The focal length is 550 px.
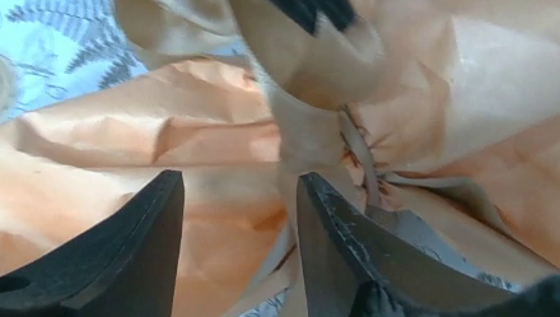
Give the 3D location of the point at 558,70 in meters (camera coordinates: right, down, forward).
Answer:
(0.073, -0.023, 0.148)

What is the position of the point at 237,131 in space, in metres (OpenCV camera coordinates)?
(-0.015, -0.009, 0.185)

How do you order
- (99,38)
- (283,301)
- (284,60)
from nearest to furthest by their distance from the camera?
1. (284,60)
2. (283,301)
3. (99,38)

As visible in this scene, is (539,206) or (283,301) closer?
(539,206)

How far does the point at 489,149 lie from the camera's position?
0.166 meters

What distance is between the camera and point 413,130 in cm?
17.0

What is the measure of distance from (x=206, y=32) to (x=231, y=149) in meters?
0.044

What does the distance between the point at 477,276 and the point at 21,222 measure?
16.6cm

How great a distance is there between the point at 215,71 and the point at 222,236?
2.15 inches

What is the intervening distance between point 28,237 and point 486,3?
0.531ft

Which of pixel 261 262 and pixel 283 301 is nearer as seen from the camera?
pixel 261 262

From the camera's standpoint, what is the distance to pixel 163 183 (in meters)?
0.128

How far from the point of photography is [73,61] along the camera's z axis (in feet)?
0.807

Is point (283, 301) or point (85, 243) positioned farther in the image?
point (283, 301)

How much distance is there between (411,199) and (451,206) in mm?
13

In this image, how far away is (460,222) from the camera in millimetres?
191

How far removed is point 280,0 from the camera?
0.117 meters

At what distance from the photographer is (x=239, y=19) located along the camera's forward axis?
136mm

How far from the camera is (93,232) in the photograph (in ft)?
0.322

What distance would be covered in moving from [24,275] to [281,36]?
0.083 metres

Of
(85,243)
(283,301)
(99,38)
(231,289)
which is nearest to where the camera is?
(85,243)

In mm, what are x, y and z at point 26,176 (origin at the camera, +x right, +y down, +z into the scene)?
(-87, 6, 182)

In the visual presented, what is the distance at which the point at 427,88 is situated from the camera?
0.163 m
